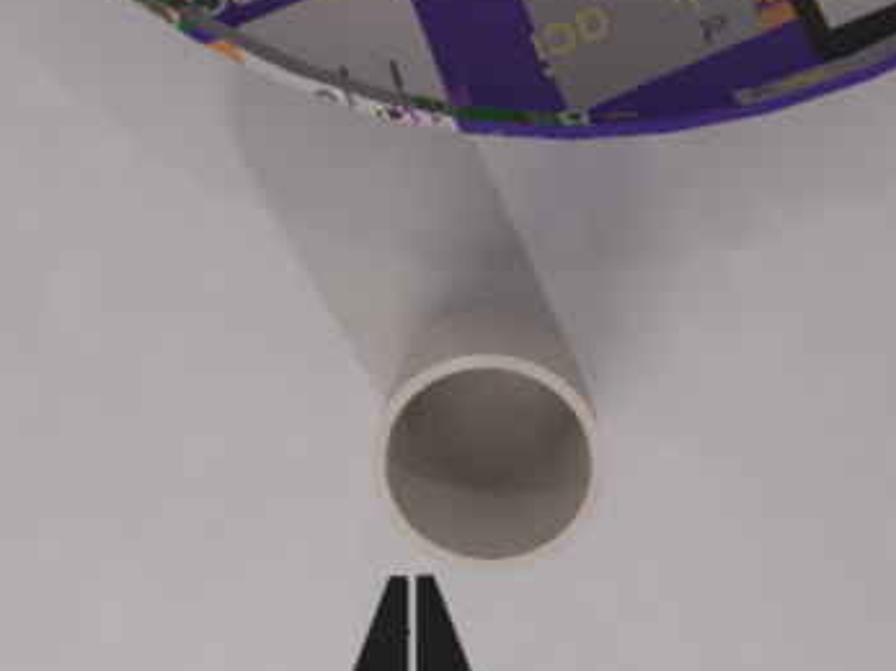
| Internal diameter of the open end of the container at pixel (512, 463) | 1.5 inches |
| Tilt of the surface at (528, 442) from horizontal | 0° |
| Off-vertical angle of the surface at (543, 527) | 1° |
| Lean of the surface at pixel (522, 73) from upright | 59° |
